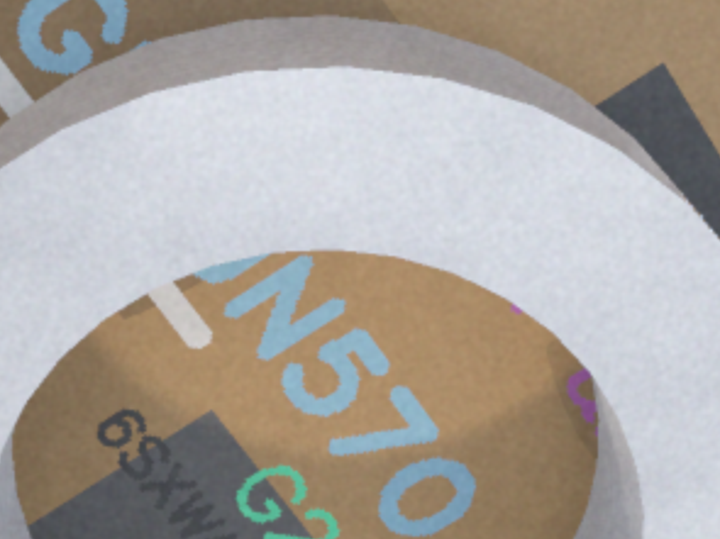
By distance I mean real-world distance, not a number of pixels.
### How much distance lies between the spot at (355, 264) and the spot at (223, 328), point to point?
1.8 centimetres

### Find the distance between the spot at (355, 264) and the camera.
19.5 centimetres

### Depth of the spot at (223, 328) from the viewer?
19.7 centimetres

### What's the depth to the spot at (694, 296)?
17.3 centimetres

### Determine the distance from the spot at (694, 296) to the spot at (181, 79).
6.0 centimetres

